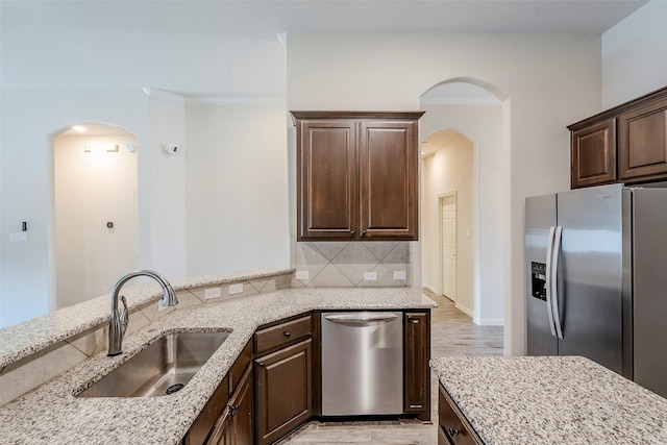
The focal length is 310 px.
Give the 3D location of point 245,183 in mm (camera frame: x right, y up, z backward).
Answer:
(-1274, 558, -4422)

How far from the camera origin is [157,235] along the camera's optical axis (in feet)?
13.2

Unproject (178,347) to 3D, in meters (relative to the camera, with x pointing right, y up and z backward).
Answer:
(-0.89, -0.72, -1.76)

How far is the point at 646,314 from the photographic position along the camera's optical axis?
1.73 m

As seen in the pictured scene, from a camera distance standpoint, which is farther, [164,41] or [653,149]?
[164,41]

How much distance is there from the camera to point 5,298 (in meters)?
4.08

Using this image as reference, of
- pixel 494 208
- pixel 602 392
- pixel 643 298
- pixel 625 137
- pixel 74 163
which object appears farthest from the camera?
pixel 74 163

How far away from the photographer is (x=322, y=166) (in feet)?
8.34

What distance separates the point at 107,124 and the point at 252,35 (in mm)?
2597

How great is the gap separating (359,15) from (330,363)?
280 centimetres

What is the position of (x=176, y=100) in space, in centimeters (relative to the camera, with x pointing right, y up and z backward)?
(-219, 170, -426)

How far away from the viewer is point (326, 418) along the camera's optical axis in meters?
2.33

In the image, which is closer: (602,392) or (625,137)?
(602,392)

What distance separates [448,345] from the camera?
378 centimetres

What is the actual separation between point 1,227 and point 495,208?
6790 millimetres

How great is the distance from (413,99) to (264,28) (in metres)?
1.50

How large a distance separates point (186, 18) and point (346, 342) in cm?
298

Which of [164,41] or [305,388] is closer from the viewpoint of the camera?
[305,388]

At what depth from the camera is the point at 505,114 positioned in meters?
2.88

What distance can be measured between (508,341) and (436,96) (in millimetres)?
3203

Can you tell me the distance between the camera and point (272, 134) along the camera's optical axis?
174 inches

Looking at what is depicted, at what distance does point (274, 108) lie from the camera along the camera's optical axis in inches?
174

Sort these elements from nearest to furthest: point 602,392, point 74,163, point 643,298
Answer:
1. point 602,392
2. point 643,298
3. point 74,163
